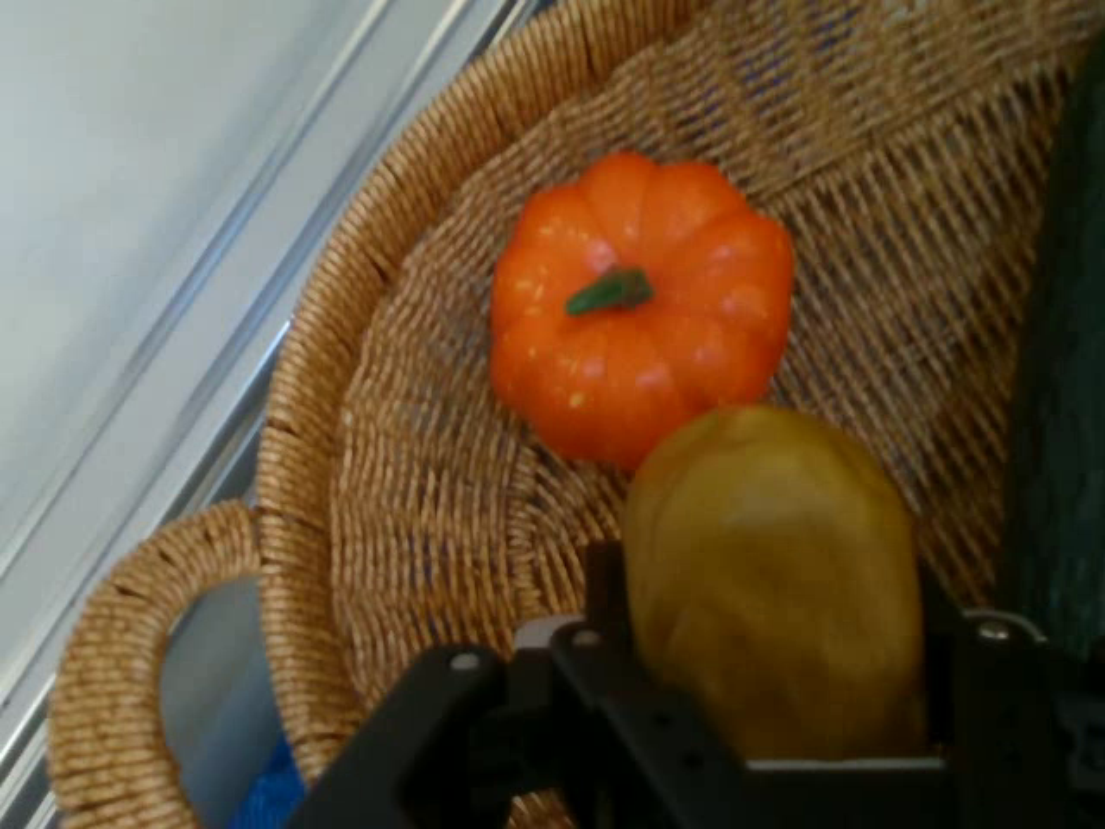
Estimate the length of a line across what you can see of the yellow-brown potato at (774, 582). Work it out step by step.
Real span ≈ 3.9 cm
Endpoints: (628, 591), (917, 574)
Span in pixels = sqrt((917 - 628)^2 + (591 - 574)^2) = 289 px
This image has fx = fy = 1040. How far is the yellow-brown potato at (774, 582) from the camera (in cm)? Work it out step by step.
Distance from the camera = focal length * real span / span in pixels = 1040 * 3.9 / 289 = 14.0 cm
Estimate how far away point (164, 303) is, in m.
0.398
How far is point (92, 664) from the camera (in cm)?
19.7
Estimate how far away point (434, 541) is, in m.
0.288
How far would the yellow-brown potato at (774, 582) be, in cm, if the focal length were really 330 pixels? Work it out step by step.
Distance from the camera = focal length * real span / span in pixels = 330 * 3.9 / 289 = 4.5 cm
